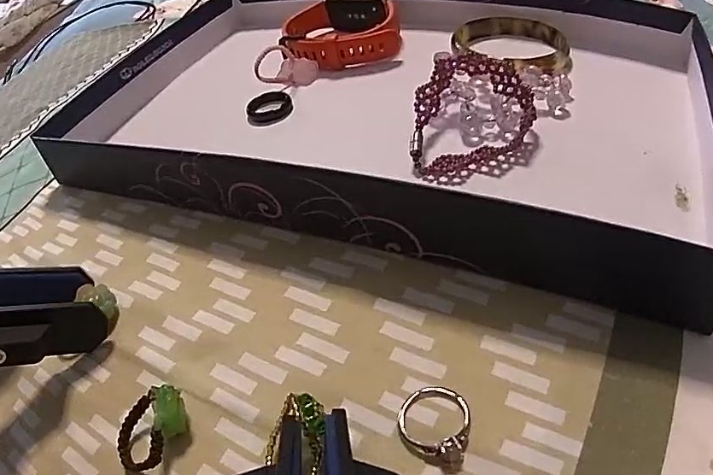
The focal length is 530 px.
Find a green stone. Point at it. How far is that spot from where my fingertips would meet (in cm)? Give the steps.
Where the fingertips would meet: pixel (312, 446), depth ≈ 12.9 cm
Green stone: pixel (169, 410), depth ≈ 13.7 cm
Forward = object depth - fingertip depth = 13.7 - 12.9 = 0.8 cm
Right of the fingertips ≈ -3.8 cm
Down from the fingertips ≈ -0.7 cm
Total distance = √(forward² + right² + down²) = √(0.8² + (-3.8)² + (-0.7)²) = 3.9 cm
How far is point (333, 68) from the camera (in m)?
0.25
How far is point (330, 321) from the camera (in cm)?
15.7
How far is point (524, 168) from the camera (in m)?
0.18
